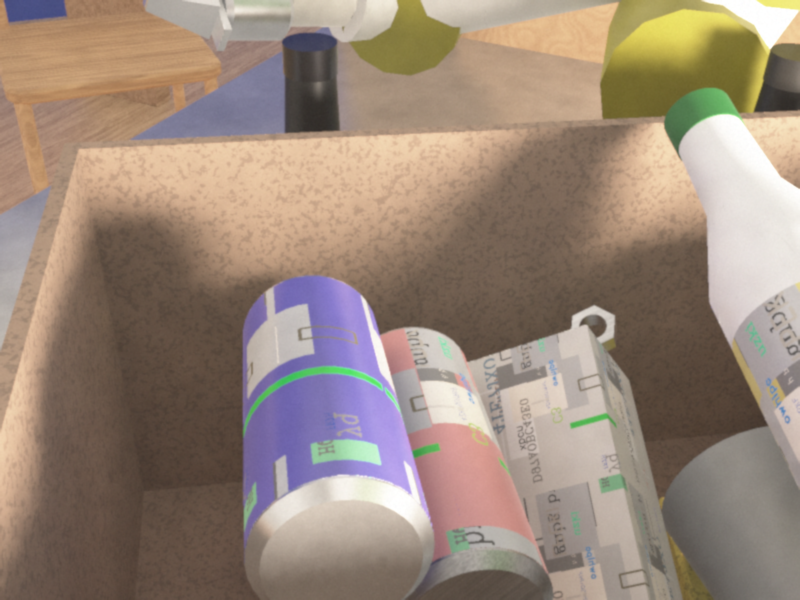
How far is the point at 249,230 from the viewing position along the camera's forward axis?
444 mm

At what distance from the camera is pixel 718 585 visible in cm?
39.4

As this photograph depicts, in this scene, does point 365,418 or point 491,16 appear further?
point 491,16

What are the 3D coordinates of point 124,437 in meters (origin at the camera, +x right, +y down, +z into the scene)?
(-0.142, 0.071, 0.474)

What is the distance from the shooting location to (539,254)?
480 mm

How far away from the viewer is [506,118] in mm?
982

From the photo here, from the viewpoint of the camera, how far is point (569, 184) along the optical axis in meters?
0.458

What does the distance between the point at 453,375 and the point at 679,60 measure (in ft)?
1.011

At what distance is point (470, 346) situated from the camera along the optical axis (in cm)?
50.8

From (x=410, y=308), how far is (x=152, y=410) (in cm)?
15.1

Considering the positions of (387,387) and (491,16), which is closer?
(387,387)

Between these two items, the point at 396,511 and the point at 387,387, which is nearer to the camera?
the point at 396,511

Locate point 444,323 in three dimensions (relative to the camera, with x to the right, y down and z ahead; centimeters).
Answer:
(2.4, 1.3, 49.6)

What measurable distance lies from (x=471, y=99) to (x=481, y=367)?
0.662m

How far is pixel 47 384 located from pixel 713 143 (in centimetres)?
27.5

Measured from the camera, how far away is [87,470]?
37.5 cm

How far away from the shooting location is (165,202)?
42.8cm

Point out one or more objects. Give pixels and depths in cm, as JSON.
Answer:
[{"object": "can", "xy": [326, 453], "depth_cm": 25.3}]
